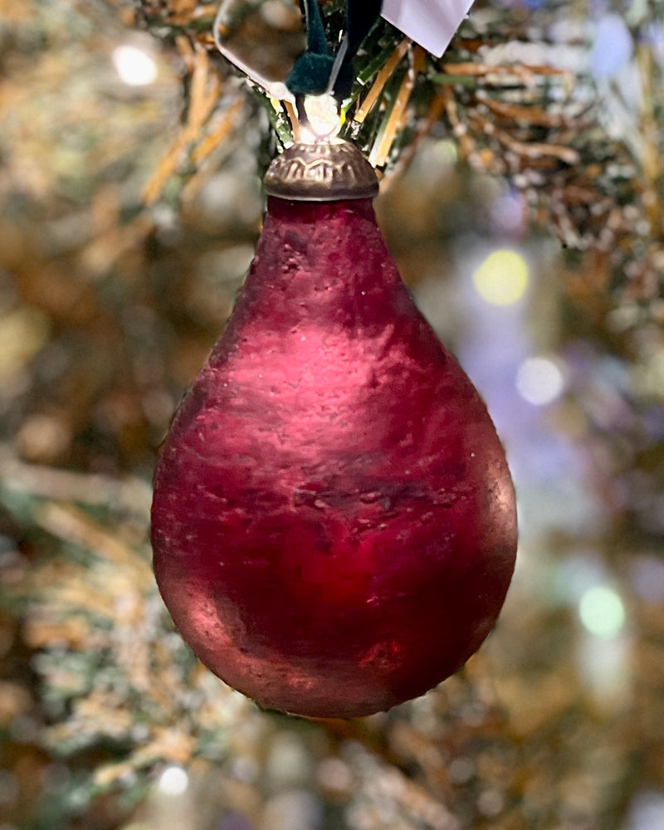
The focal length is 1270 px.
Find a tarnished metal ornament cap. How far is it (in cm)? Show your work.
Location: (321, 173)
Opposite edges: (266, 173), (375, 173)
Apparent span = 375 - 266 = 109 px
Physical span ~ 2.0 cm
Depth = focal length * physical span / apparent span = 1270 * 2.0 / 109 = 23.3 cm
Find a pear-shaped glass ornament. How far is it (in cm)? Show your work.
Location: (330, 472)
Opposite edges: (318, 144), (343, 713)
Apparent span = sqrt((343 - 318)**2 + (713 - 144)**2) = 570 px
Physical span ~ 10.5 cm
Depth = focal length * physical span / apparent span = 1270 * 10.5 / 570 = 23.4 cm
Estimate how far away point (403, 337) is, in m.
0.24
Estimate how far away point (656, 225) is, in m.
0.31
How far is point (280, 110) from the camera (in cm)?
24.4
